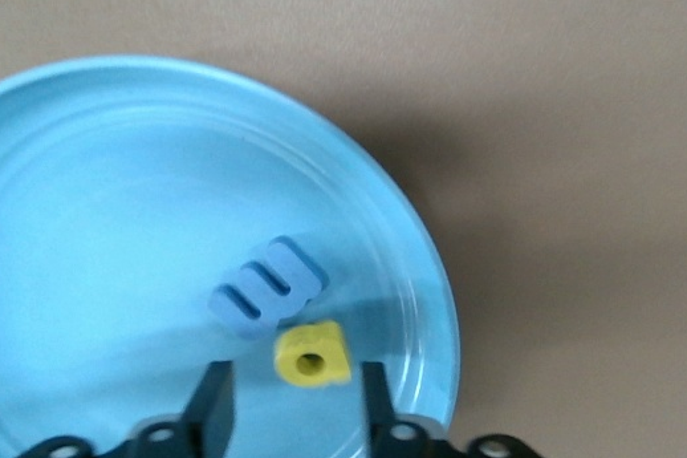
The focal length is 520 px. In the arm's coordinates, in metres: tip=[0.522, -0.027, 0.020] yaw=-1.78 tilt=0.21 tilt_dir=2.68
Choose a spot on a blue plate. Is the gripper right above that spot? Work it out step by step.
Blue plate: pixel (80, 203)
Spot straight below the gripper: (297, 379)
Gap right in the image: about -0.074 m
Gap up in the image: about 0.055 m
Image right, in the arm's axes = (cos(yaw), sin(yaw)) = (cos(-1.78), sin(-1.78)) = (-0.208, -0.978)
Image up, in the arm's axes = (-sin(yaw), cos(yaw)) = (0.978, -0.208)
Move = gap right * image right + gap up * image up = -0.074 * (-0.208, -0.978) + 0.055 * (0.978, -0.208) = (0.069, 0.061) m
New position = tip + move = (0.522, -0.027) + (0.069, 0.061) = (0.591, 0.034) m
Length of the move = sqrt(0.069^2 + 0.061^2) = 0.092 m
Lined up (within 0.02 m)? 0.092 >= 0.02, so no
